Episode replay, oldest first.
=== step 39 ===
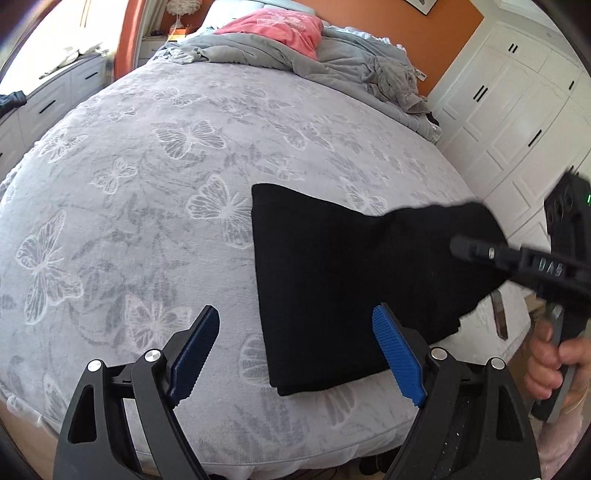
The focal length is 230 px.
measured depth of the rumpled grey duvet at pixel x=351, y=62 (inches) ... 42.4
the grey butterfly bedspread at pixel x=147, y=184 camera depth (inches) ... 9.7
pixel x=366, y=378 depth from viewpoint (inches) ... 8.8
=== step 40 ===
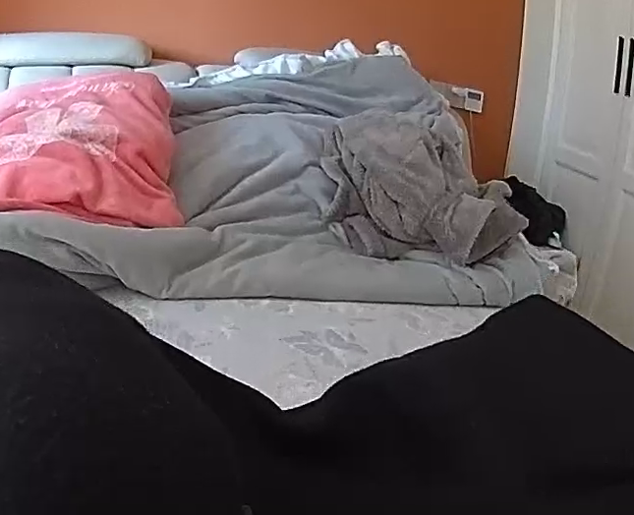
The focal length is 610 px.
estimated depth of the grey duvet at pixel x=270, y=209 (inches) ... 55.0
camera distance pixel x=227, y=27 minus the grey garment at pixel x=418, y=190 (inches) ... 22.6
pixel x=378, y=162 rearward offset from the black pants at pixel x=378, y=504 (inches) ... 48.8
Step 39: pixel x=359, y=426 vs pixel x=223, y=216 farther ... pixel x=223, y=216
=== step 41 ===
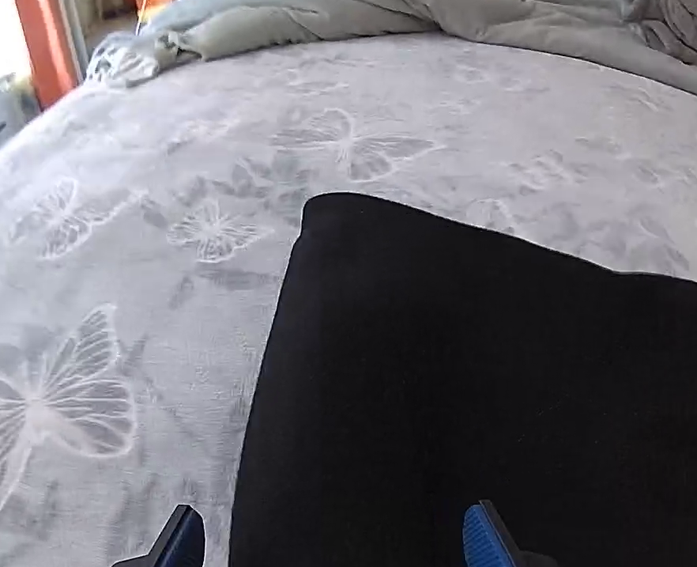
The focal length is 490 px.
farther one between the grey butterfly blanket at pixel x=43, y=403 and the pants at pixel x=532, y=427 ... grey butterfly blanket
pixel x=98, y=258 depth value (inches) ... 12.4
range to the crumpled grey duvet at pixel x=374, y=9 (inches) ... 30.7
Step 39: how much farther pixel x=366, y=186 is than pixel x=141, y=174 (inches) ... 8.1
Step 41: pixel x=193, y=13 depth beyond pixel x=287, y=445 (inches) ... 25.3
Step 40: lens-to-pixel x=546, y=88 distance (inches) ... 95.0
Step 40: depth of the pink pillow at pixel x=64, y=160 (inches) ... 44.4
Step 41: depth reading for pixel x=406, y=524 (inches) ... 4.9
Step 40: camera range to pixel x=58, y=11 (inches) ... 68.8
